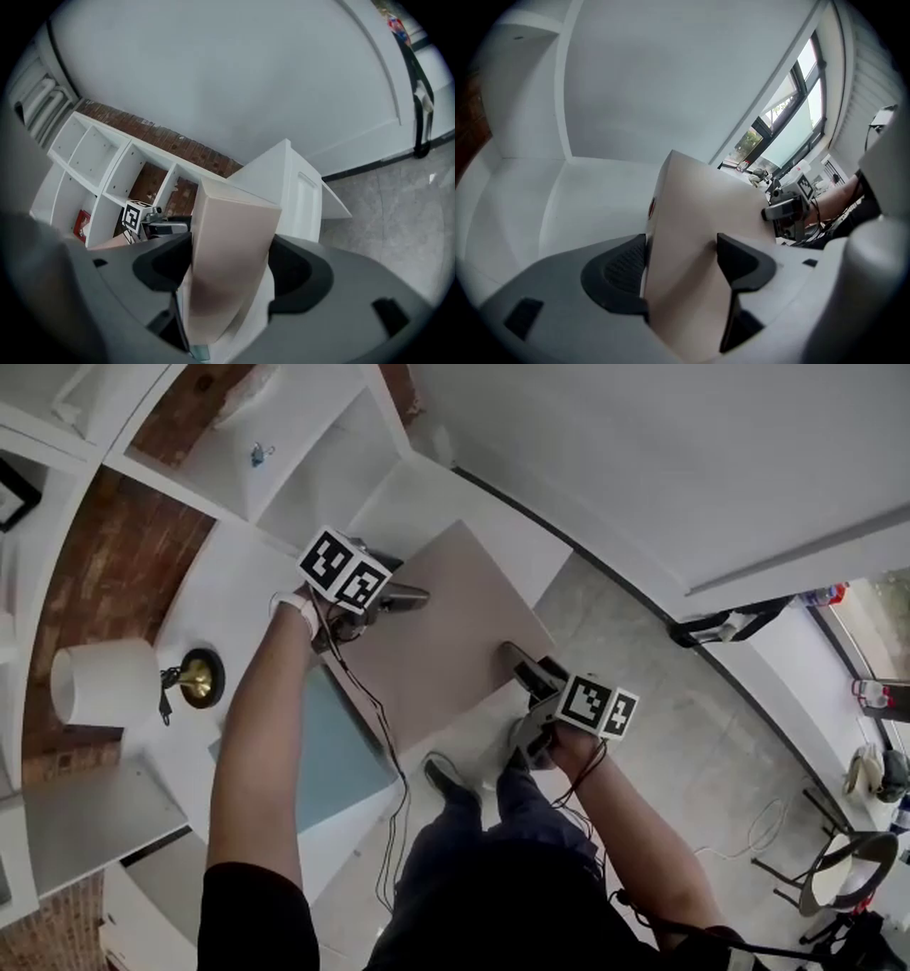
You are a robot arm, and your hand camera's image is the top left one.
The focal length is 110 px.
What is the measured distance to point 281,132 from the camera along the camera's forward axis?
53.0 cm

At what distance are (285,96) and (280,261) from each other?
543 millimetres

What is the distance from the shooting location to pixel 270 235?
0.075m

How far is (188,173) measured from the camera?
21.23 inches

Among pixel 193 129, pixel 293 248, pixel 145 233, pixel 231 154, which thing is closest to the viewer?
pixel 293 248

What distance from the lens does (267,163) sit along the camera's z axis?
23.8 centimetres

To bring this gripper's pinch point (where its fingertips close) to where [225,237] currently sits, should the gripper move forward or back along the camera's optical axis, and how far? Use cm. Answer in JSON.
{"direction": "back", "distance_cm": 4.1}

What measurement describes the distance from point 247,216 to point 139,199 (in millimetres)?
816

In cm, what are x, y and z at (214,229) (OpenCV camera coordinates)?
(-0.9, 3.0, 6.4)

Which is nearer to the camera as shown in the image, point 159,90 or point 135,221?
point 135,221

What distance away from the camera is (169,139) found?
755 millimetres

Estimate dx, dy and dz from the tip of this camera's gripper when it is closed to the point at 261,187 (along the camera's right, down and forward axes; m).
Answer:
(0.076, -0.041, 0.116)

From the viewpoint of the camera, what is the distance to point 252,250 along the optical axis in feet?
0.240

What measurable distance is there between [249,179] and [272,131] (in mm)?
416

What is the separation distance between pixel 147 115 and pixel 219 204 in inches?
40.87

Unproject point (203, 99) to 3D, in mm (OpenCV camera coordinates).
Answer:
(-135, -431, 479)

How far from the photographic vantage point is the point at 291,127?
476mm

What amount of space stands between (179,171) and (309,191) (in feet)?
1.858

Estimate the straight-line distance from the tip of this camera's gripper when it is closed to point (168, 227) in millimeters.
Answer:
171

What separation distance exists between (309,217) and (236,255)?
20.8 centimetres

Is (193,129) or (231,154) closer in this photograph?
(193,129)

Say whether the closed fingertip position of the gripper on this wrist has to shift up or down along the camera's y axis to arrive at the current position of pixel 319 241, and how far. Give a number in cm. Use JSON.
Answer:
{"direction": "down", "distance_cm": 38.1}

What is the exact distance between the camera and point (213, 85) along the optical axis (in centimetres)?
39.6

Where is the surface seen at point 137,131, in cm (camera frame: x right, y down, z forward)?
(-74.5, -40.6, 66.0)

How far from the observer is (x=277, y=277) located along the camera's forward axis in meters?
0.062

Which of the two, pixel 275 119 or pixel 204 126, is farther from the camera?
pixel 204 126

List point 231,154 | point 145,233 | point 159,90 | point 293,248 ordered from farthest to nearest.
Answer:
point 231,154
point 159,90
point 145,233
point 293,248
